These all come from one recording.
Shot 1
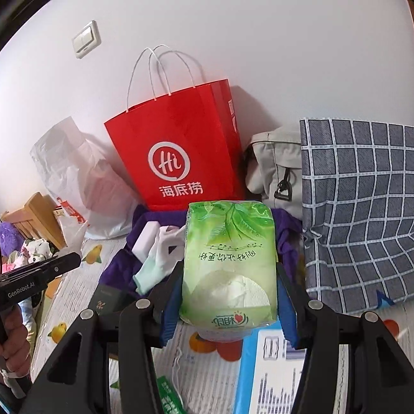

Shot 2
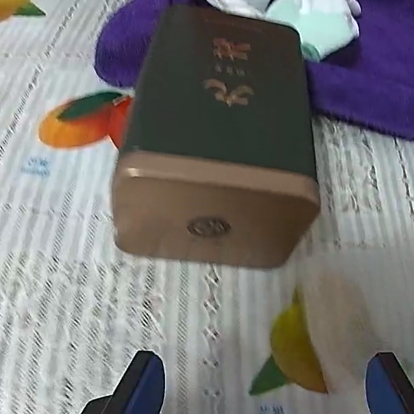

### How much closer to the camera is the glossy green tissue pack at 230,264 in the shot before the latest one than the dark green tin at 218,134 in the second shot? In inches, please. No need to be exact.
2 inches

